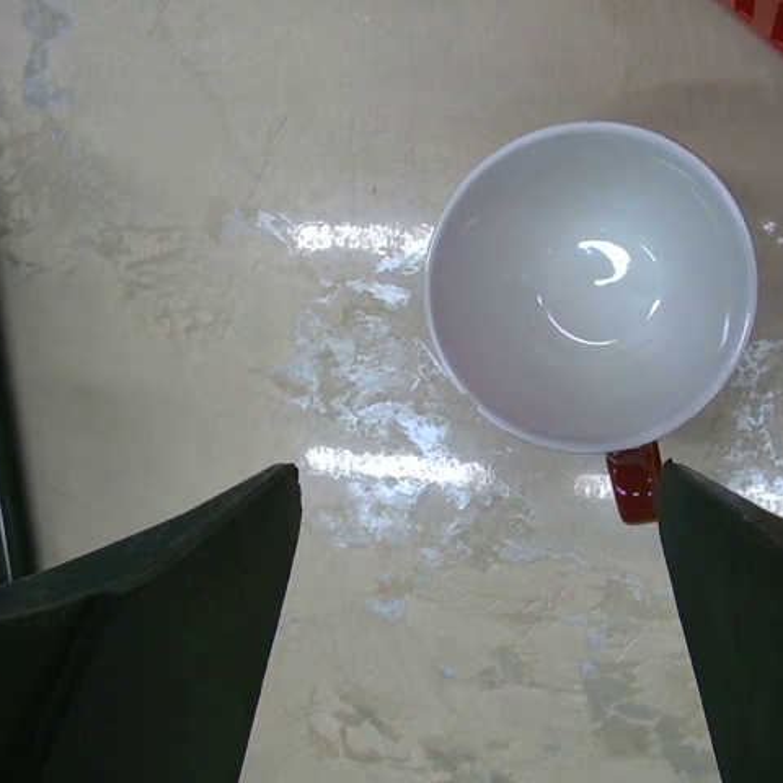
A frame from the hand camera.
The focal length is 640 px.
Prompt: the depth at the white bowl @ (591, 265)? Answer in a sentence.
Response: The range from the camera to the white bowl @ (591, 265) is 11.4 in.

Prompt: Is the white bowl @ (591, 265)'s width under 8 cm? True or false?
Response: false

